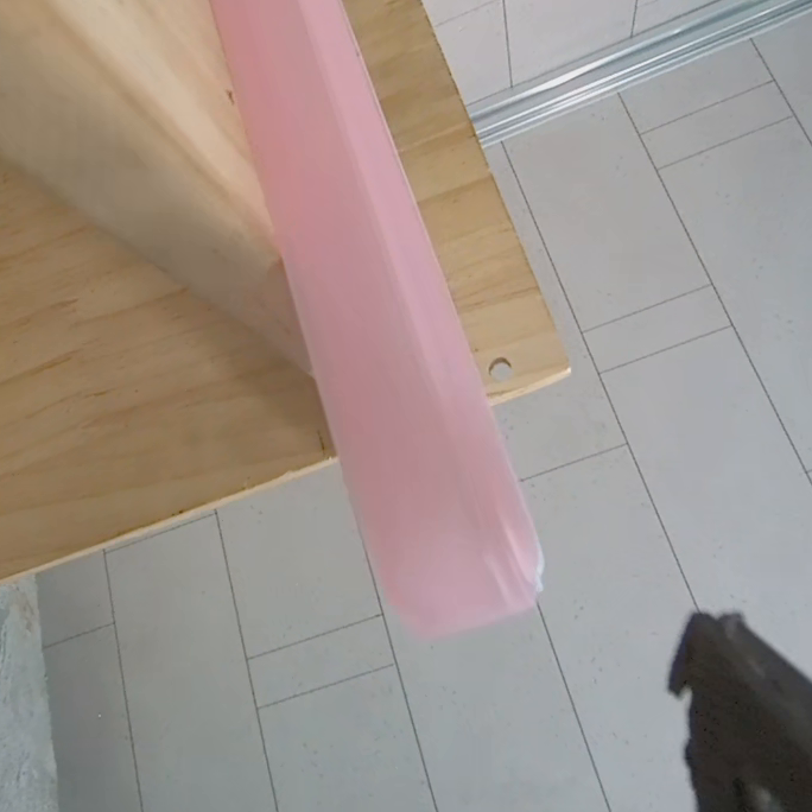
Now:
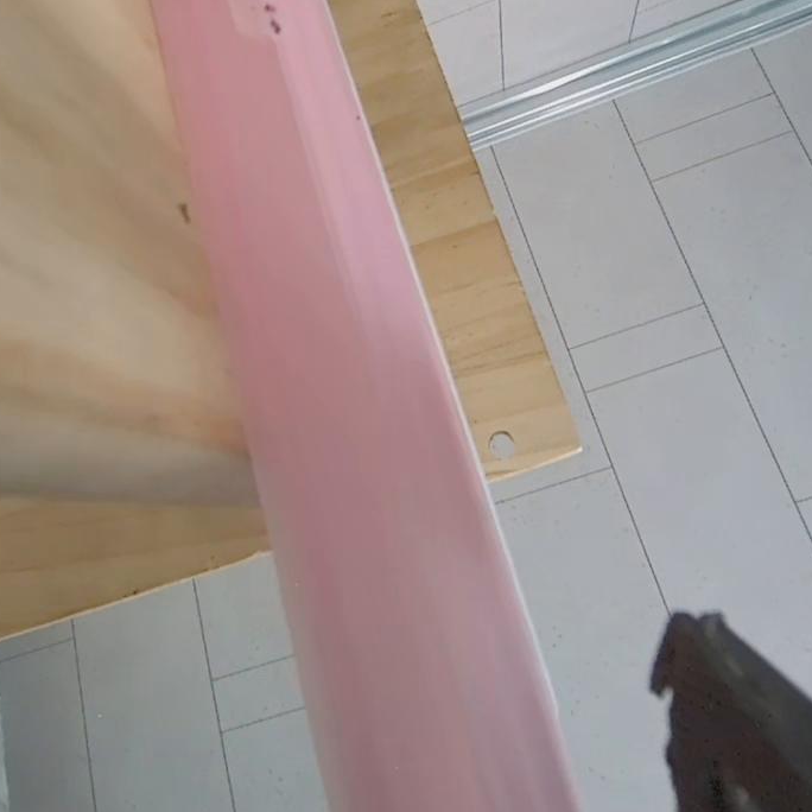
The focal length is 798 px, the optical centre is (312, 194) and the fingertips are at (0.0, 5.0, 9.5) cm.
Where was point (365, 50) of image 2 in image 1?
[373, 33]
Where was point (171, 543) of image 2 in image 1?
[210, 467]
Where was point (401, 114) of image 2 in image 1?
[406, 88]
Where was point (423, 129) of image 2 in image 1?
[425, 101]
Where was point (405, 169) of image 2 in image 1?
[410, 135]
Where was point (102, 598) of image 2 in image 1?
[150, 519]
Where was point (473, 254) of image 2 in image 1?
[471, 207]
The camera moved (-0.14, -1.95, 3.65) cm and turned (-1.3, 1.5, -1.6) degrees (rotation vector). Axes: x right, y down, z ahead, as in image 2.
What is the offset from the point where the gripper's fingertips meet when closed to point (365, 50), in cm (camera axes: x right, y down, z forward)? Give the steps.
Match in image 1: (373, 33)
Lens distortion: small, but non-square pixels can throw off triangulation
Depth: about 29.3 cm
Right of the camera: about 1.9 cm
Down from the camera: about -5.0 cm
Offset = (right, down, depth) - fingertips = (1.9, -5.0, 29.3) - (0.0, 5.0, 9.5) = (1.9, -10.0, 19.8) cm
Between the fingers? no
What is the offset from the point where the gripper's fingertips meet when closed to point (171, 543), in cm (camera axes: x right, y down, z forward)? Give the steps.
Match in image 1: (210, 467)
Lens distortion: small
Corrected for the turn = (210, 467) rotated by (1.3, -1.5, 1.6) degrees = (182, 445)
Shift in y = 445 - 543 = -98 px
Pixels from centre = 445 - 194 = 251 px
Depth = (focal length * move down - pixels from centre * move ahead) / shift = (798 * (-1.95) - 251 * 3.65) / (-98) = (-1556.1 - 916.15) / (-98) = -2472.25 / (-98) = 25.2 cm
Right of the camera: about -4.4 cm
Down from the camera: about 10.3 cm
Offset = (right, down, depth) - fingertips = (-4.4, 10.3, 25.2) - (0.0, 5.0, 9.5) = (-4.4, 5.3, 15.7) cm
Between the fingers? no
